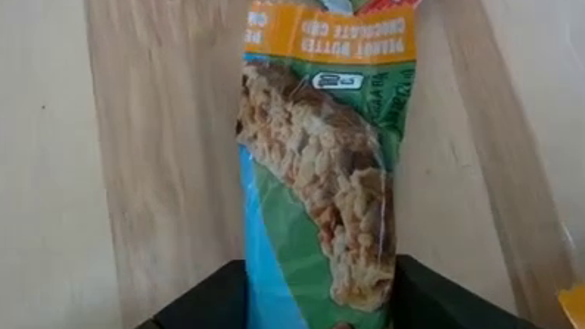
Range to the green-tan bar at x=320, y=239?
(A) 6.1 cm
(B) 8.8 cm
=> B
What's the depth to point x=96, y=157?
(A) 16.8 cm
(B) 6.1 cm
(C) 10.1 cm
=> C
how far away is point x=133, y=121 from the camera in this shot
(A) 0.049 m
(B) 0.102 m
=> B
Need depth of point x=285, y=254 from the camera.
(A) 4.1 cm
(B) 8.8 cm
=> B
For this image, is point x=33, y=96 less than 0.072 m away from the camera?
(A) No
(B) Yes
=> A
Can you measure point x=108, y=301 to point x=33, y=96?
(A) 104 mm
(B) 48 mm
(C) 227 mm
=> B
